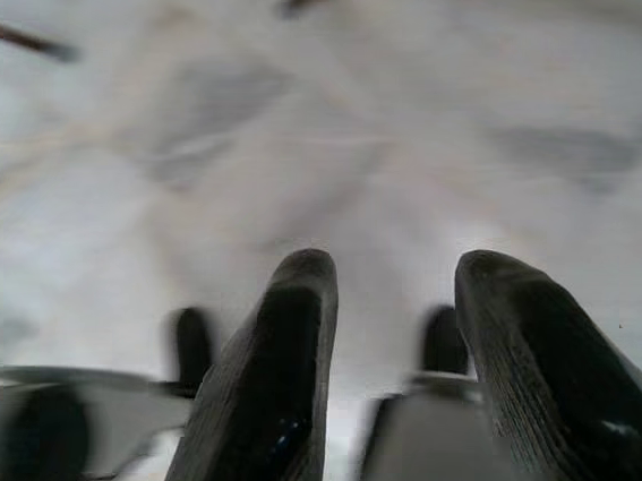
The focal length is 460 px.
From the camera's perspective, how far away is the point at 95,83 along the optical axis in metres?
0.783

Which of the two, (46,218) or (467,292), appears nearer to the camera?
(467,292)

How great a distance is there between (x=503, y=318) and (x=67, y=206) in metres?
0.838

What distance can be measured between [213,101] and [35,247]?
0.389 meters

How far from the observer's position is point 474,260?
91 mm

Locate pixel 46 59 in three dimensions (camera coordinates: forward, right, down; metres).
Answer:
(0.800, -0.481, -0.318)

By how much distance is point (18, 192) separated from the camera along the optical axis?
788 mm

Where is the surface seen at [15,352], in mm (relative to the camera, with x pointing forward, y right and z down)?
(766, -507, 186)

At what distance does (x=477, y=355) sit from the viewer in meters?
0.092

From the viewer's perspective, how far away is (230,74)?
750mm

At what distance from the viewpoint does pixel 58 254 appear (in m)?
0.767

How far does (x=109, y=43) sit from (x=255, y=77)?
0.272m

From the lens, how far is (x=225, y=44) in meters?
0.756

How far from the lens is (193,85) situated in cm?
75.7

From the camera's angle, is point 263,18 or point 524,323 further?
point 263,18

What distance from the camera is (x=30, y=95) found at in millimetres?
799

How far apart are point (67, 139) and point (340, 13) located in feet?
1.671

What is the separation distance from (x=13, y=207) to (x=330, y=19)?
626mm

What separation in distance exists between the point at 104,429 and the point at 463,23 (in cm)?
75.4

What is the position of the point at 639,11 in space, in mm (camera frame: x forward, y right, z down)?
(745, 534, -384)

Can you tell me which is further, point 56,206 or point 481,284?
point 56,206
